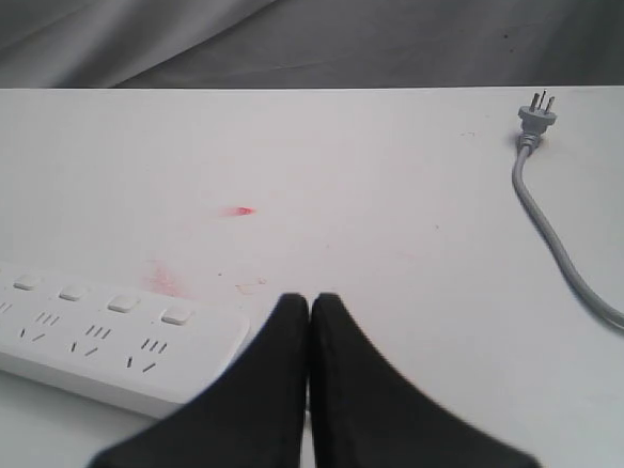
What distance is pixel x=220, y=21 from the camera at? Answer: ~118.3 centimetres
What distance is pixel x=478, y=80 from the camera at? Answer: ~117.1 centimetres
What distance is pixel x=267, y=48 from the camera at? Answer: ~120.5 centimetres
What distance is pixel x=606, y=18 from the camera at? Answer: ~104.1 centimetres
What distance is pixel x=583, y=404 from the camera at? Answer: ~29.7 centimetres
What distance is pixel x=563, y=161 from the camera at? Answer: ~49.6 centimetres
